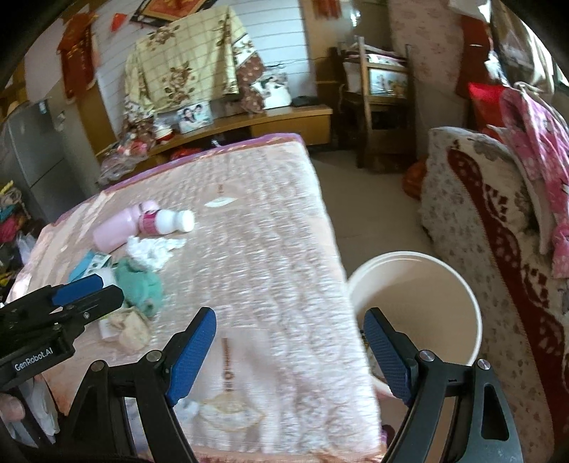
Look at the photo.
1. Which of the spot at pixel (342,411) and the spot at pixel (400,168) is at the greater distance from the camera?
The spot at pixel (400,168).
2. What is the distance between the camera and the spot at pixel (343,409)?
15.8 centimeters.
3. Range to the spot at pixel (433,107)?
95.2 centimeters.
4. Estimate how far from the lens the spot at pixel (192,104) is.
123.4 centimeters.
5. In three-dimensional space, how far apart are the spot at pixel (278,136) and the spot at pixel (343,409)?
76.7 centimeters.
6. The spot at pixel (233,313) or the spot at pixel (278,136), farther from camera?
The spot at pixel (278,136).
